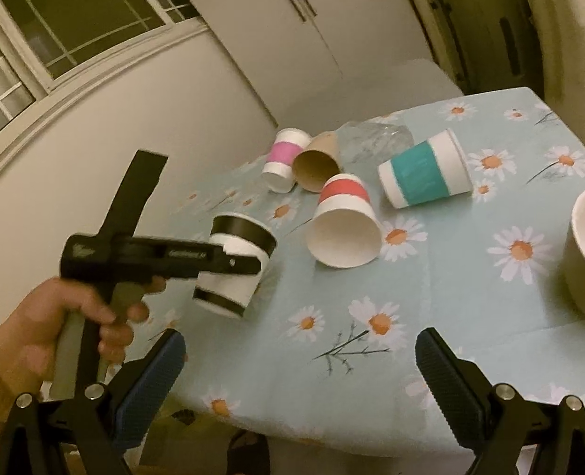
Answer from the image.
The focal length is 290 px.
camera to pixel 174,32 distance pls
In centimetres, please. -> 107.1 cm.
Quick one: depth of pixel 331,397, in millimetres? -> 211 mm.
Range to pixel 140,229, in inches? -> 34.8 in.
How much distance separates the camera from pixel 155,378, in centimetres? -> 8.1 cm.
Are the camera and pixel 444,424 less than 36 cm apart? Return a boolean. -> True
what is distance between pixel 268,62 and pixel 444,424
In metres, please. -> 1.695 m.
